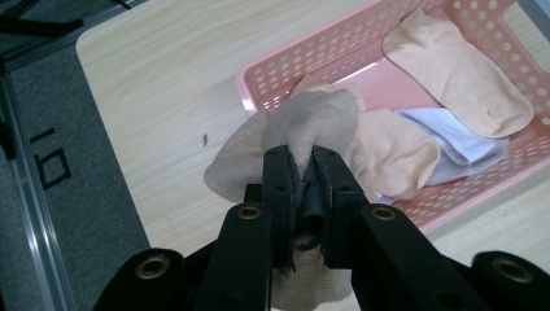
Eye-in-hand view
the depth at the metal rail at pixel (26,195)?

Estimated at 101.1 cm.

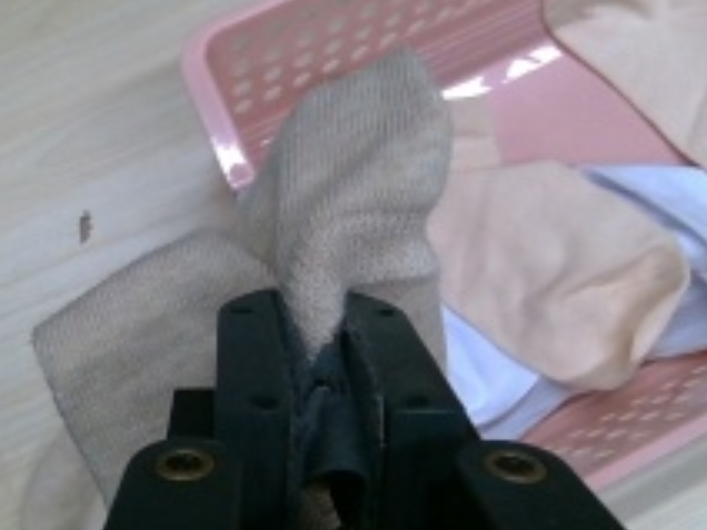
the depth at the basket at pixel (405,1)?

Estimated at 32.9 cm.

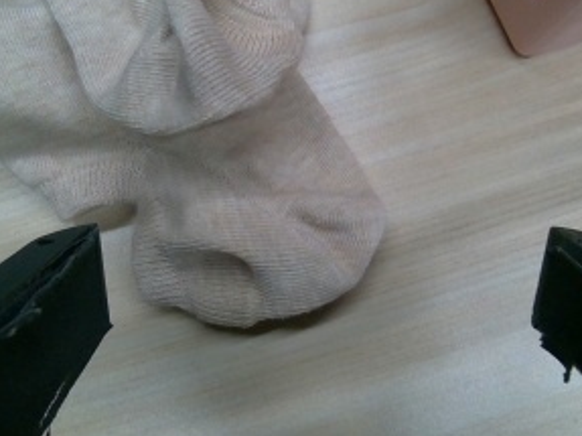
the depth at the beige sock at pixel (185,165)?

Estimated at 13.2 cm.

